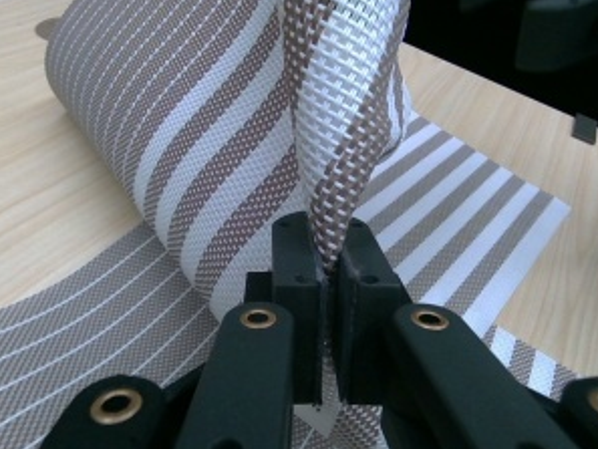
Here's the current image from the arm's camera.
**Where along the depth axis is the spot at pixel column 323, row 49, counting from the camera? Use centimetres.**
8.6 centimetres

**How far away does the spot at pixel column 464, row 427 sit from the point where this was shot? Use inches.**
2.0 inches

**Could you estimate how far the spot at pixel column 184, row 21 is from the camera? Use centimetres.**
17.8 centimetres

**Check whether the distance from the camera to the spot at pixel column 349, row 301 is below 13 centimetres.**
yes

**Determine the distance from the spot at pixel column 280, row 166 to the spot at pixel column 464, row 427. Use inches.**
4.1 inches

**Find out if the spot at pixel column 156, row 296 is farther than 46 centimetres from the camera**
no

